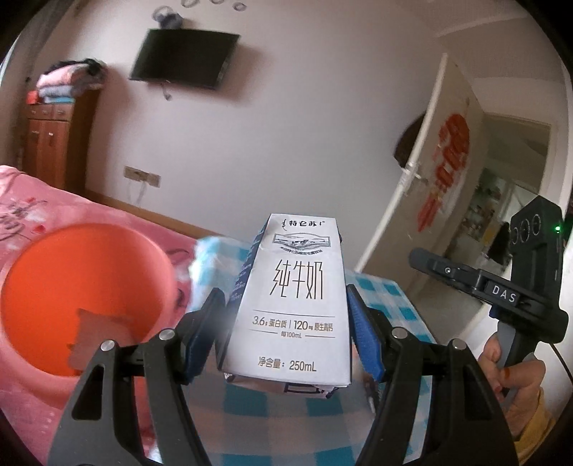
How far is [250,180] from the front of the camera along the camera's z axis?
1449mm

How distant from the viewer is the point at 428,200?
1.230 m

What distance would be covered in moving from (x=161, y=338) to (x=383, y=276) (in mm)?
1598

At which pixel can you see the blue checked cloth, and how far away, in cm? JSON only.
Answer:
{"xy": [387, 298], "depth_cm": 56.5}

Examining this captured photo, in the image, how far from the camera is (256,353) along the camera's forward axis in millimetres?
84

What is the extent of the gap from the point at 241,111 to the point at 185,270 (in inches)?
44.95

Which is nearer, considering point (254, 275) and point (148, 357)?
point (148, 357)

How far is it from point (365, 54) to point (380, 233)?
1263mm

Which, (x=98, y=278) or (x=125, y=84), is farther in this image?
(x=125, y=84)

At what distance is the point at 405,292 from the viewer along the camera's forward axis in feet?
5.773

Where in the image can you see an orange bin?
[82,290]

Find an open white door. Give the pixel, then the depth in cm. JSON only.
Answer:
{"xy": [430, 172], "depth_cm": 111.0}

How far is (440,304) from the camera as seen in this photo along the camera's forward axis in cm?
239.3

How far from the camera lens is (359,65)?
1114 millimetres

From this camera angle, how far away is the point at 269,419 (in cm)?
19.9

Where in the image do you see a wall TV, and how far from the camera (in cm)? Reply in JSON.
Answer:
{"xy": [184, 59], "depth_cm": 97.2}

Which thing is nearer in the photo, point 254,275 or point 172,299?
point 254,275

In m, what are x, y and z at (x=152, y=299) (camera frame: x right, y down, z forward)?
(-0.155, 0.078, 0.220)

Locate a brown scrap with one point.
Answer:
[95,333]

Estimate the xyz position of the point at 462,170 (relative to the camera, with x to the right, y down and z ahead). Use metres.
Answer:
(1.381, -0.486, 1.221)

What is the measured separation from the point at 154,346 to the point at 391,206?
51.97 inches

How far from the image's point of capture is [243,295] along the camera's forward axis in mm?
111
